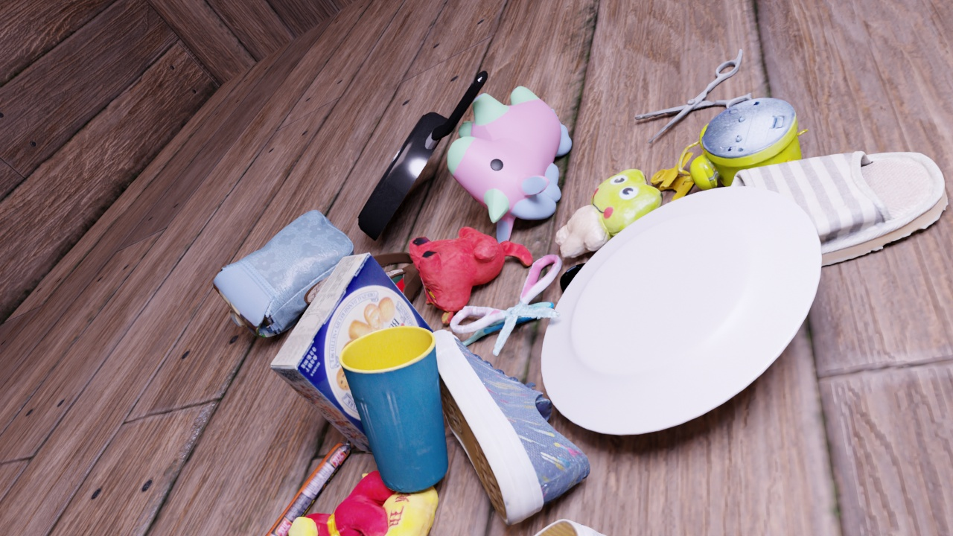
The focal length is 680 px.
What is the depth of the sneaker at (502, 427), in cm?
58.2
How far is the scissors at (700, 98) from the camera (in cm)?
79.2
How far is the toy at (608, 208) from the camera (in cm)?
70.8
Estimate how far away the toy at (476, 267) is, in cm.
77.0
